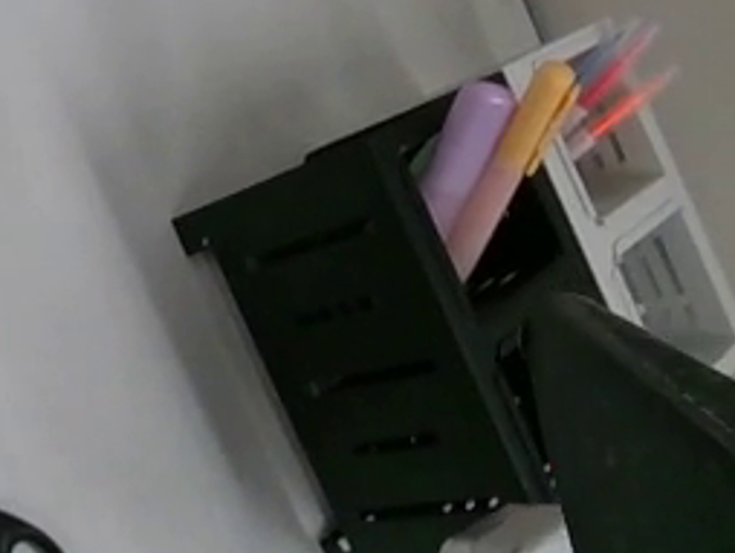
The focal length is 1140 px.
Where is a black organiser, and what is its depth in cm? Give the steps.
Position in the image: (394, 366)
Opposite edges: (282, 403), (584, 264)
Size in the image = √((584 − 282)² + (403 − 264)²) = 332 px
Real size ≈ 14.8 cm
Distance from the camera = focal length × real size / size in the image = 1140 × 14.8 / 332 = 50.8 cm
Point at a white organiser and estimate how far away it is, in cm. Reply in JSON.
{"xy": [626, 204], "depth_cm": 53.9}
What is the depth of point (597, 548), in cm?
12.7
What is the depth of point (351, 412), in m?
0.490
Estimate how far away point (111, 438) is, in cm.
48.0
